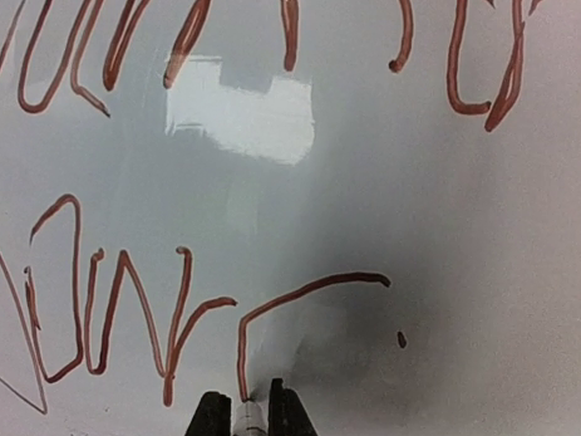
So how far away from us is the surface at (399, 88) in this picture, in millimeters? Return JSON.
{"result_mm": 103}
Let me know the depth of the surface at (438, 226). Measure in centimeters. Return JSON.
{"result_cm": 11.3}
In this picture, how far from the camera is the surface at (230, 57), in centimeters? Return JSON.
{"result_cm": 10.5}
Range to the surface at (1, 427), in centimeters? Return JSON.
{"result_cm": 17.7}
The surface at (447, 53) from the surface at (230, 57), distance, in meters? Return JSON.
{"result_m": 0.056}
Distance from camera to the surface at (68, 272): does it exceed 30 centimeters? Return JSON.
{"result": false}
